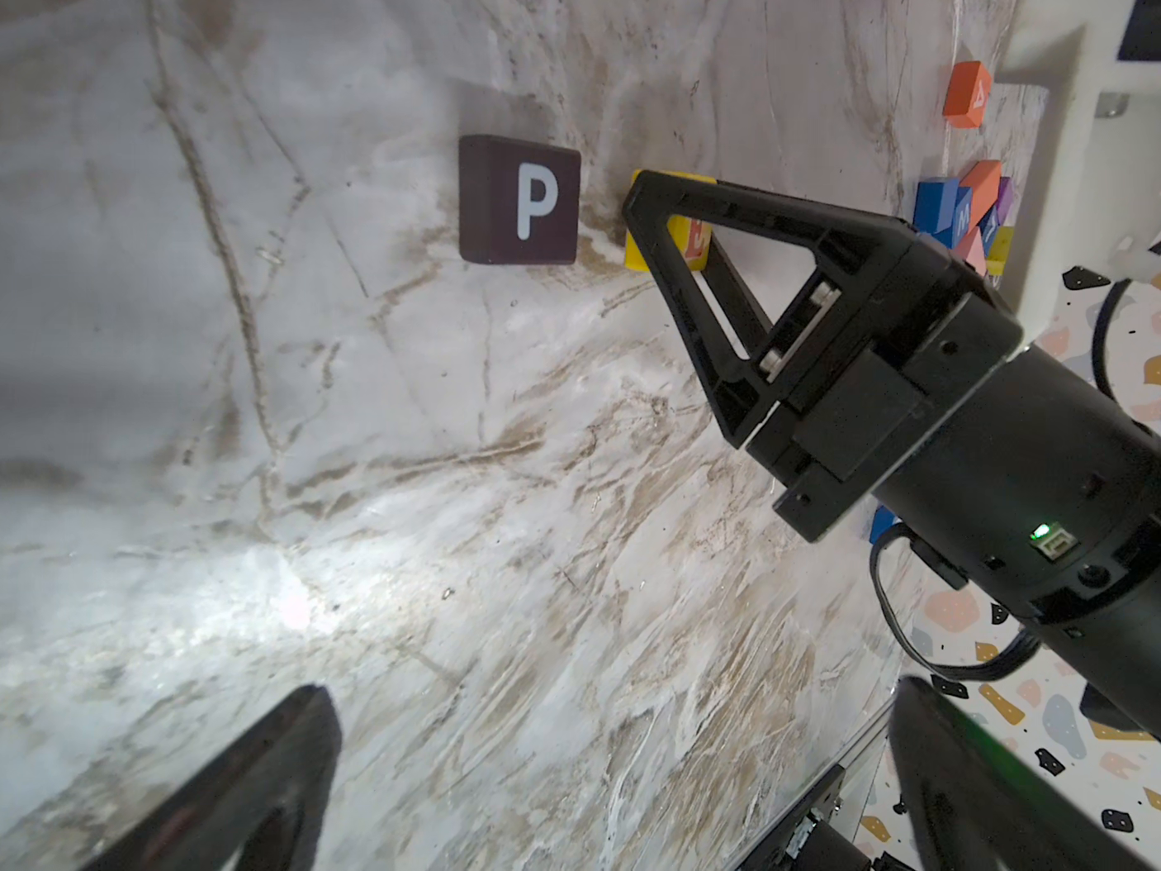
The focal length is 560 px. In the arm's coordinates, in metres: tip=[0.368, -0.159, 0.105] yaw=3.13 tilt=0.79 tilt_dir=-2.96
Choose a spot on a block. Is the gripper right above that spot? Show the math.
Block: at (967, 94)
Going straight down, the gripper lands at: (384, 508)
Gap right in the picture ≈ 0.372 m
Gap up in the picture ≈ 0.128 m
Picture right, in the arm's axes = (cos(yaw), sin(yaw)) = (cos(3.13), sin(3.13)) = (-1.000, 0.012)
Picture up, in the arm's axes = (-sin(yaw), cos(yaw)) = (-0.012, -1.000)
Move = gap right · picture right + gap up · picture up = 0.372 · (-1.000, 0.012) + 0.128 · (-0.012, -1.000) = (-0.374, -0.124) m
New position = tip + move = (0.368, -0.159) + (-0.374, -0.124) = (-0.006, -0.283) m
Distance to move = √((-0.374)² + (-0.124)²) = 0.394 m
Lined up (within 0.02 m)? 0.394 ≥ 0.02, so no
